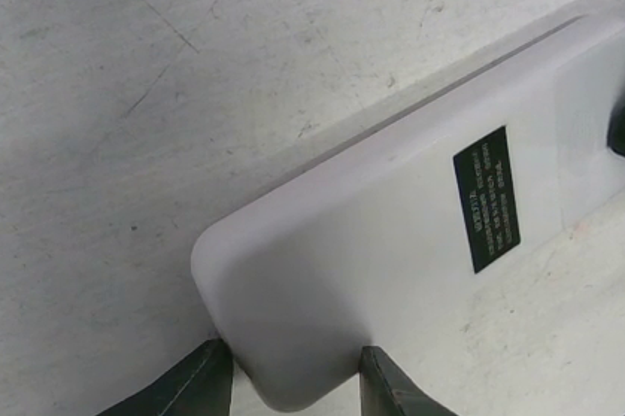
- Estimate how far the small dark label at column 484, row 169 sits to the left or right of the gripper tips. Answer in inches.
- 1.8in to the right
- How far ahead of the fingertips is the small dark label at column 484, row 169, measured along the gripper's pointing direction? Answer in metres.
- 0.033m
